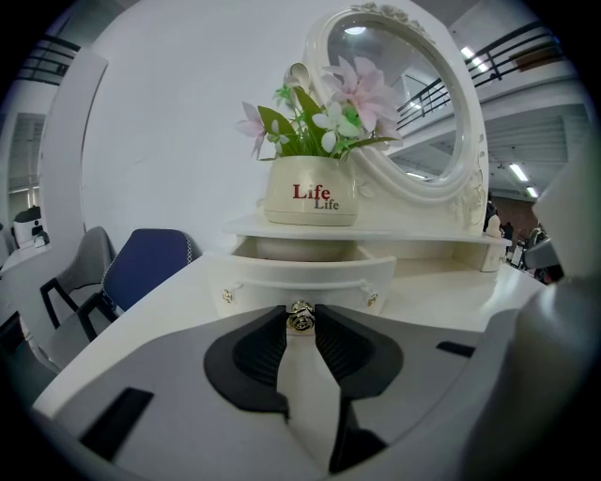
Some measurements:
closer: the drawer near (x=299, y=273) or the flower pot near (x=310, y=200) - the drawer
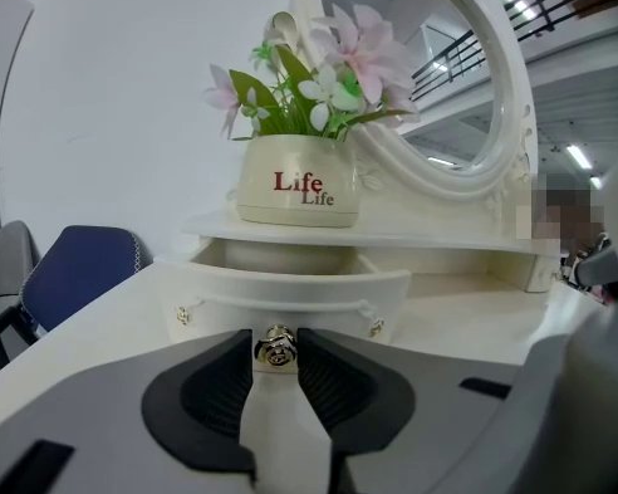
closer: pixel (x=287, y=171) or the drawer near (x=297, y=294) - the drawer near (x=297, y=294)
